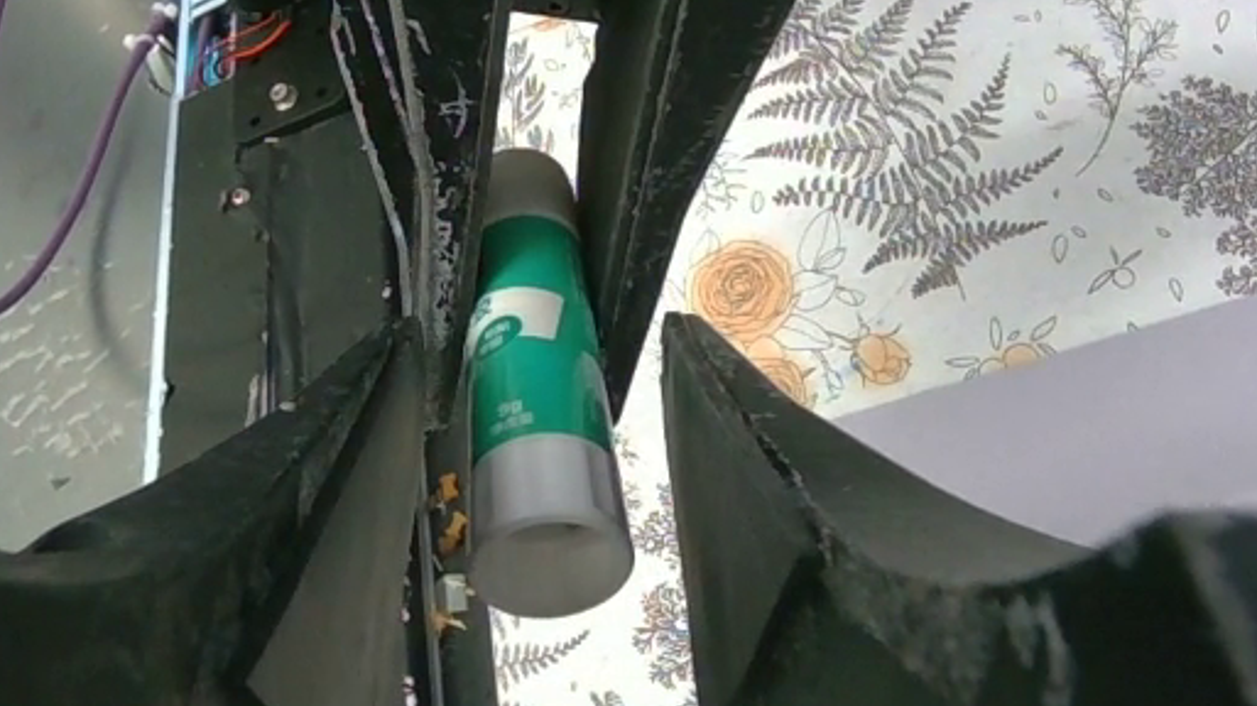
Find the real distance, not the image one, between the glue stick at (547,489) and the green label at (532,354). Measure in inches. About 0.9 inches
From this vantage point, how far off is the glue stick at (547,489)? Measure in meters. About 0.118 meters
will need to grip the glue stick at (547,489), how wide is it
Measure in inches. About 0.7 inches
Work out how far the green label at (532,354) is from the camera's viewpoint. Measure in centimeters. About 13.5 centimeters
